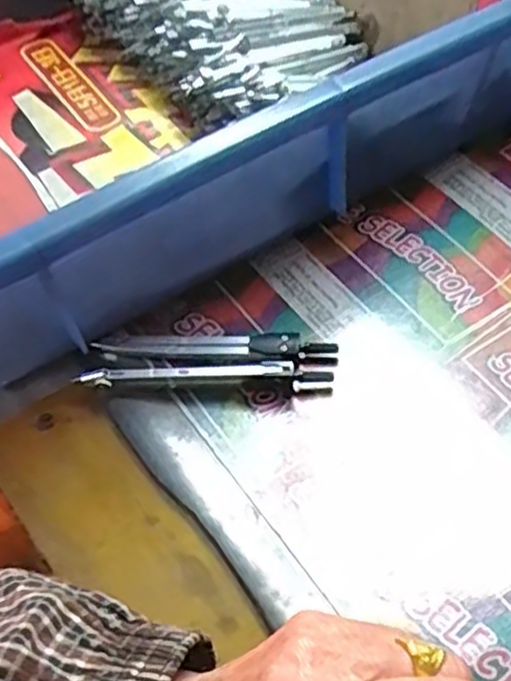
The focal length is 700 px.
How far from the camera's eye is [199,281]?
369mm

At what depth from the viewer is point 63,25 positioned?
51.9cm

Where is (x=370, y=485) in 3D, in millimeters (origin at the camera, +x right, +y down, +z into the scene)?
(49, 62, 292)

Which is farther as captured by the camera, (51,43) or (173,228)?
(51,43)

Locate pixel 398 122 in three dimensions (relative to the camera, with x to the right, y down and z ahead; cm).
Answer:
(7.2, -10.5, 37.0)

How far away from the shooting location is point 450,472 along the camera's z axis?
0.293 metres

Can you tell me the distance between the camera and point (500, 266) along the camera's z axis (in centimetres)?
36.4

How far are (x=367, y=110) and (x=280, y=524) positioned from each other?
0.634 feet

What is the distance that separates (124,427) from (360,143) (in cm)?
17.7

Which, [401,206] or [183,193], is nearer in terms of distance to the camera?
[183,193]

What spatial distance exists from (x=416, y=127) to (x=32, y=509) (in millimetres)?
266

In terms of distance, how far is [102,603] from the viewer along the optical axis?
0.799ft

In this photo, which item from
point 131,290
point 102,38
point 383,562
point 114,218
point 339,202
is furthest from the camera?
point 102,38

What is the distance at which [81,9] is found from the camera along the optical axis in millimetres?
504

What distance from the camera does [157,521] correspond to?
0.293 m

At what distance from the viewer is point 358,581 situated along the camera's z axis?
0.261m

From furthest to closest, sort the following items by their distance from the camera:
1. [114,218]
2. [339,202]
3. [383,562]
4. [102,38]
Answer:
[102,38] → [339,202] → [114,218] → [383,562]

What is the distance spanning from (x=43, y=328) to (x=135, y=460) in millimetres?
70

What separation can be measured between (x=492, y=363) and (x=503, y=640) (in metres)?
0.133

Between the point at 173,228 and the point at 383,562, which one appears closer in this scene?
the point at 383,562

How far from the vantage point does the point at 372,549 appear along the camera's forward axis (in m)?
0.271

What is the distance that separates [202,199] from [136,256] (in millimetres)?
38

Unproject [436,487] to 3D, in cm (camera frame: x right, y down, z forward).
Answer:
(7.8, 6.3, 28.9)
